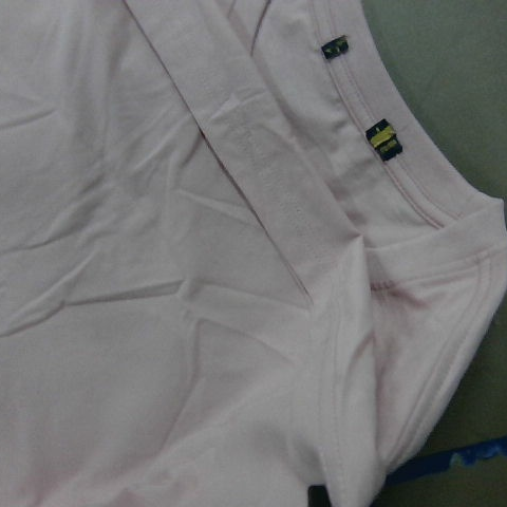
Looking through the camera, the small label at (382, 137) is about 23.6 cm away.
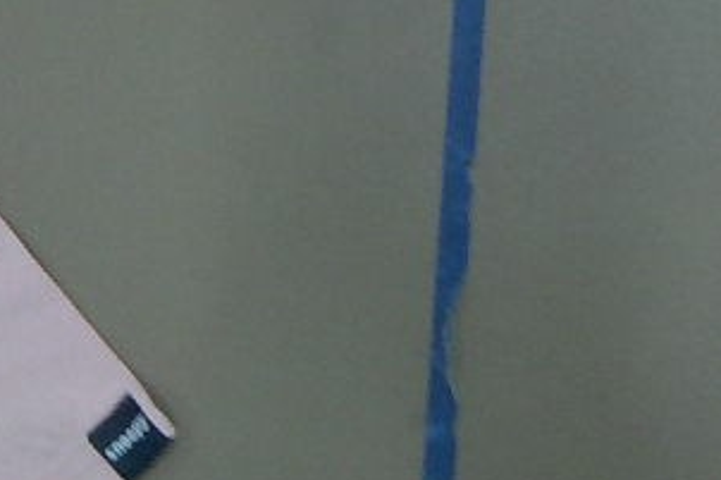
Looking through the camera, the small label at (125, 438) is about 34.4 cm away.
